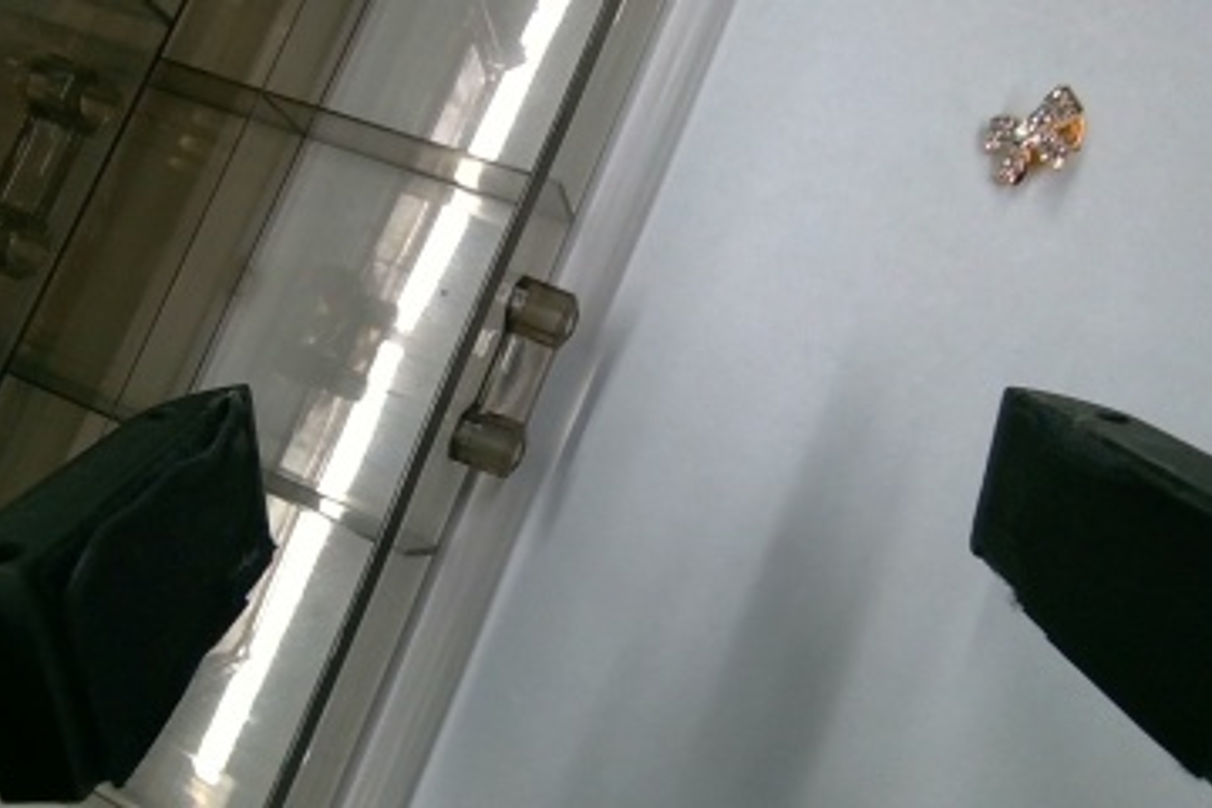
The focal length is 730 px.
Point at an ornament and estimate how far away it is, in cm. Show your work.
Location: (1035, 136)
Edge pixels: (1025, 116), (1051, 171)
Apparent size = √((1051 − 1025)² + (171 − 116)²) = 61 px
Real size ≈ 1.1 cm
Distance = focal length × real size ÷ apparent size = 730 × 1.1 ÷ 61 = 13.2 cm
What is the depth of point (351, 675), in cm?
14.4
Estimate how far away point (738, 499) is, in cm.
13.6
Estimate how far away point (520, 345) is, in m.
0.132
